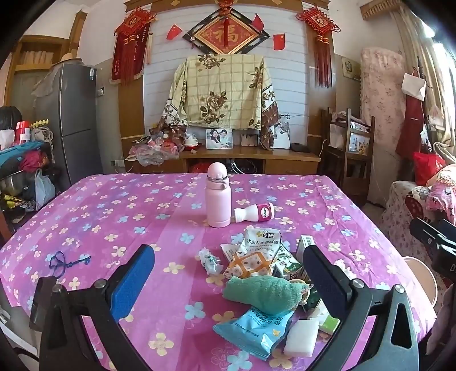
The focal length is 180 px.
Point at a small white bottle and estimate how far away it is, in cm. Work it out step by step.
Pixel: (262, 211)
Opposite edges: (234, 215), (274, 210)
Size in the image = √((274 − 234)² + (215 − 210)²) = 40 px
Physical size ≈ 10.9 cm
Depth = focal length × physical size ÷ size in the image = 180 × 10.9 ÷ 40 = 49.0 cm
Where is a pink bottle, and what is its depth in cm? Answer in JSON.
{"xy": [217, 188], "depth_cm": 41.4}
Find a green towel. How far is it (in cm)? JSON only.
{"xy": [274, 295], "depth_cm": 20.2}
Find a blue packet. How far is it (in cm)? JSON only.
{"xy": [257, 332], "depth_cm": 15.8}
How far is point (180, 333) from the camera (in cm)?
20.2
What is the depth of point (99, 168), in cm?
152.9
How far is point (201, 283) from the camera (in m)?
0.299
